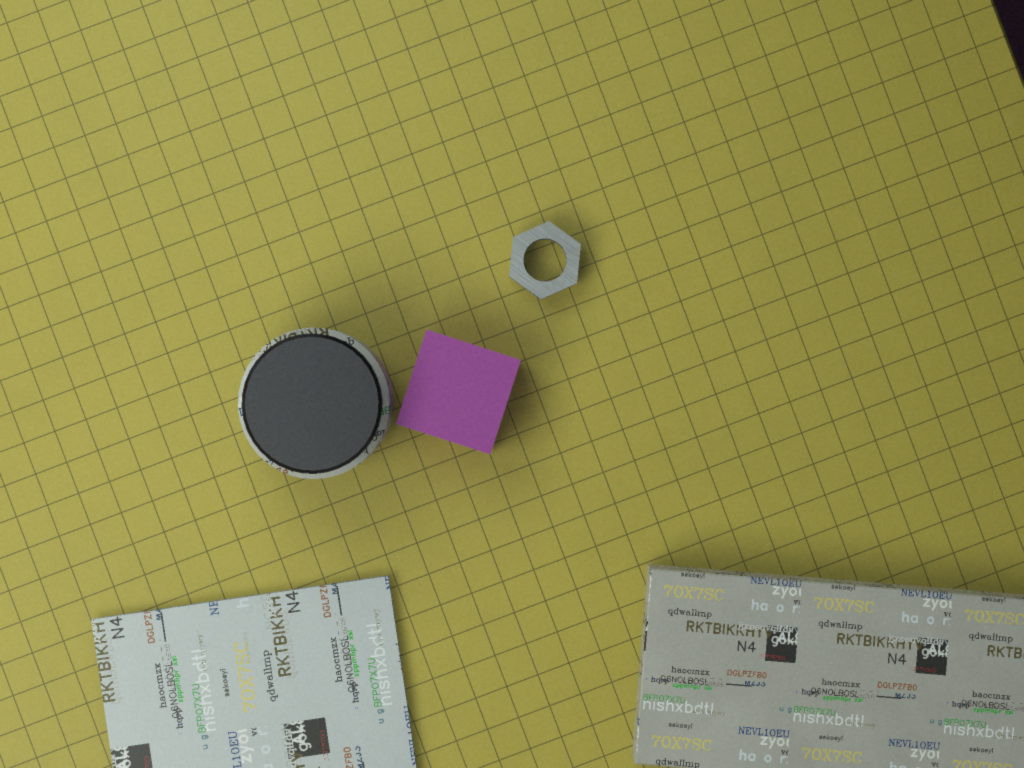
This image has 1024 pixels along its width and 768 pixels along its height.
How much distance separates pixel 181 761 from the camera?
2.017 m

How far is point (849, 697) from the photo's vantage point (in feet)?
6.495

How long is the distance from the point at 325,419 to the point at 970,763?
0.408 metres

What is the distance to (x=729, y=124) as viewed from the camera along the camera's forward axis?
202.5cm

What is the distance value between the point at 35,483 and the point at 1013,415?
1.834 ft

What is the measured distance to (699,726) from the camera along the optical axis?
1.980m

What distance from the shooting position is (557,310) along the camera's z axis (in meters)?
2.026

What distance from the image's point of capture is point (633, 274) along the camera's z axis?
2026 millimetres

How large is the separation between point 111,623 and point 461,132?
34.3 cm

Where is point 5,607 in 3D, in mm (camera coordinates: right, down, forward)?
(-289, 127, 2027)

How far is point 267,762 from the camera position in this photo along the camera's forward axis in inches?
79.42

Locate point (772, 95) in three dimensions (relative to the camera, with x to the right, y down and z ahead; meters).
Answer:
(0.148, -0.164, 2.025)

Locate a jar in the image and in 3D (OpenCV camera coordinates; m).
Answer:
(315, 403), at (-0.107, 0.011, 1.932)

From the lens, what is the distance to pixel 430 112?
2.025 metres

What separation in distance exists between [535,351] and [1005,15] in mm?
910
